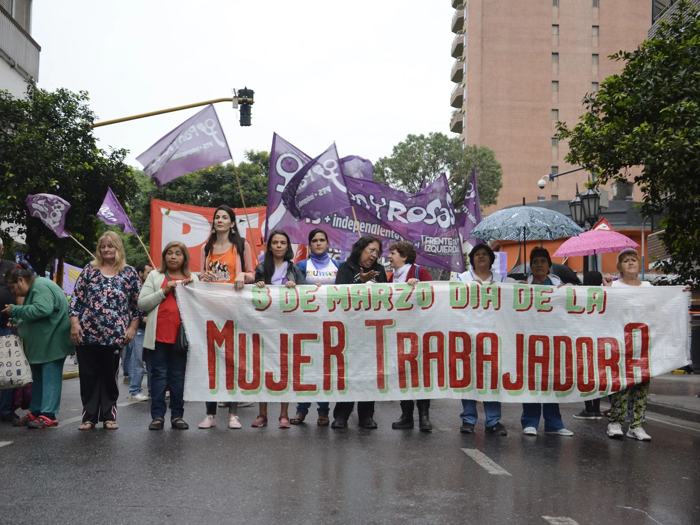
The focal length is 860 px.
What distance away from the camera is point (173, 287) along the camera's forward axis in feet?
26.7

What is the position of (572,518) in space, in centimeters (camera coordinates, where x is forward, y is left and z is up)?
(482, -126, -144)

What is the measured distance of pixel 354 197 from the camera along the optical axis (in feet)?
45.6

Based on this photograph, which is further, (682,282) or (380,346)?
(682,282)

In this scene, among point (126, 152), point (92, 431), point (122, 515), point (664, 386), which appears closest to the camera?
point (122, 515)

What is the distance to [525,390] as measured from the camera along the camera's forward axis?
27.3 feet

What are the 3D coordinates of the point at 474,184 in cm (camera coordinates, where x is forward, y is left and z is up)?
(1585, -230, 145)

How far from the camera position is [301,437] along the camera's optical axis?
7692 millimetres

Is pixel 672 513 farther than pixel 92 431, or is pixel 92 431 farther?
pixel 92 431

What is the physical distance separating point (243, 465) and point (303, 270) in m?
3.00

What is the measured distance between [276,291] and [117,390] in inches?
69.9

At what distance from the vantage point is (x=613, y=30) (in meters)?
64.8

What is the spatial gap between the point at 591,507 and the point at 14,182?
17.5 meters

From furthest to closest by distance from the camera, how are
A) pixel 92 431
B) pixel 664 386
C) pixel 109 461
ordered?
pixel 664 386 → pixel 92 431 → pixel 109 461

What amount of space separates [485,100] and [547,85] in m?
5.04

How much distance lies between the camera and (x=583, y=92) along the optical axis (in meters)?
63.8

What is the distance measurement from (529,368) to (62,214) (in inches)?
426

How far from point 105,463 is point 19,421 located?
2.50 meters

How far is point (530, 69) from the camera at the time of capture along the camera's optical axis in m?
64.3

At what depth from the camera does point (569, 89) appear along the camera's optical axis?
64.4 meters

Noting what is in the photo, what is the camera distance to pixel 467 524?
4.60 m

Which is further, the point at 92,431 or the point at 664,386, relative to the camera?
the point at 664,386

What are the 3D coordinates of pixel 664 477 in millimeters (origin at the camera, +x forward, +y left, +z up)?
(6171, -2277, -1559)
